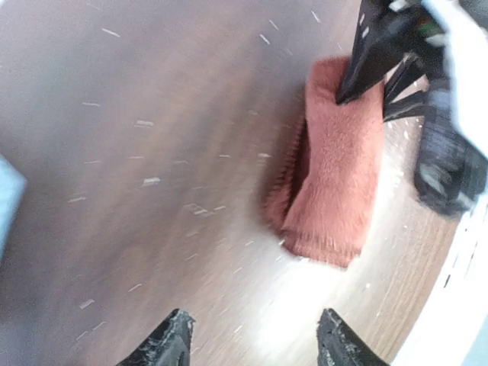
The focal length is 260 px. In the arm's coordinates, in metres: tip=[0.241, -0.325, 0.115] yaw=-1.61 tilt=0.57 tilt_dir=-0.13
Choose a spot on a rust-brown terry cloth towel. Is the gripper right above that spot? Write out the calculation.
Rust-brown terry cloth towel: at (319, 203)
Spot straight below the gripper: (244, 276)
Gap right in the picture ≈ 0.042 m
Gap up in the picture ≈ 0.054 m
Picture right, in the arm's axes = (cos(yaw), sin(yaw)) = (cos(-1.61), sin(-1.61)) = (-0.039, -0.999)
Picture up, in the arm's axes = (-sin(yaw), cos(yaw)) = (0.999, -0.039)
Move = gap right × picture right + gap up × picture up = 0.042 × (-0.039, -0.999) + 0.054 × (0.999, -0.039) = (0.052, -0.044) m
Goal = tip + move = (0.241, -0.325) + (0.052, -0.044) = (0.293, -0.369) m
Length of the move = √(0.052² + (-0.044)²) = 0.068 m
Lined up (within 0.02 m)? 0.068 ≥ 0.02, so no
